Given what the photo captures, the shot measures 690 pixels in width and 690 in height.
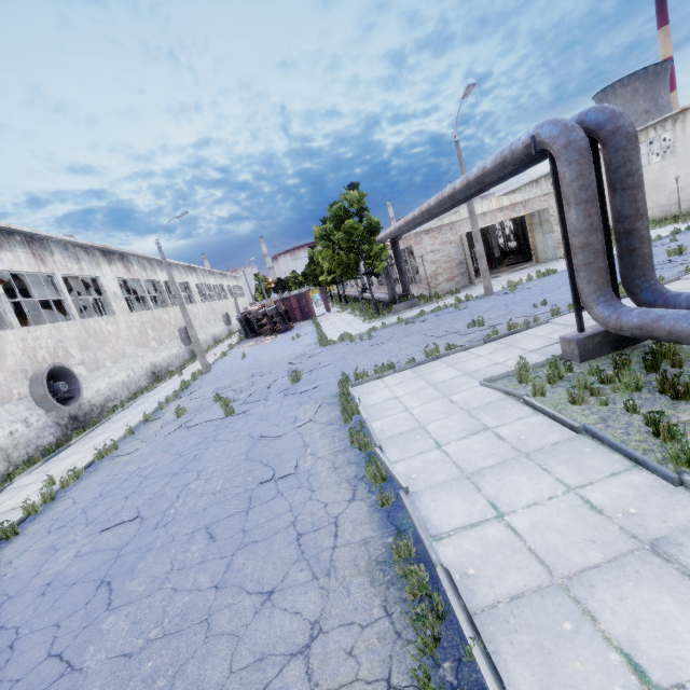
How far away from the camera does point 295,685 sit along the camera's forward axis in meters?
3.24

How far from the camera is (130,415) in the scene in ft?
56.4

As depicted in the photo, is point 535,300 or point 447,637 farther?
point 535,300

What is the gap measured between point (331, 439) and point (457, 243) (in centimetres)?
2242

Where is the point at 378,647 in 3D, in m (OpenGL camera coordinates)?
(0.33, -2.93, -3.34)

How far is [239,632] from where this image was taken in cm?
394

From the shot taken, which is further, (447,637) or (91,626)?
(91,626)

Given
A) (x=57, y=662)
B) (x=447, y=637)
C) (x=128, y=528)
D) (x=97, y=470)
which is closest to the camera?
(x=447, y=637)

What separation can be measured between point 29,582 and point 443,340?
12822mm

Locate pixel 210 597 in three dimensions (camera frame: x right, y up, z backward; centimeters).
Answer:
(-177, -333, -455)

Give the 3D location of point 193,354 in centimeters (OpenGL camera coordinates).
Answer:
(-1501, -91, -3419)

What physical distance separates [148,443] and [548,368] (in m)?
12.5

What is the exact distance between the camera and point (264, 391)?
543 inches

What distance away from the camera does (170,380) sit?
82.4 feet

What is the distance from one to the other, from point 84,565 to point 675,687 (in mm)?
7968

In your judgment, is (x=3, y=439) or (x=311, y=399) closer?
(x=311, y=399)

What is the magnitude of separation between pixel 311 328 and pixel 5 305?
19.6 m

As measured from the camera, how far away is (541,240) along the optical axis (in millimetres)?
25562

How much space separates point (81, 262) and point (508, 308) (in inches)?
948

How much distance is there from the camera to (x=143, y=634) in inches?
169

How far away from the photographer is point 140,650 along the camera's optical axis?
409cm

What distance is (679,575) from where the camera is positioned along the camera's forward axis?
318 cm

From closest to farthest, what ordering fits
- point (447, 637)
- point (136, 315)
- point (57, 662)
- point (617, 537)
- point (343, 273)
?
point (447, 637), point (617, 537), point (57, 662), point (343, 273), point (136, 315)
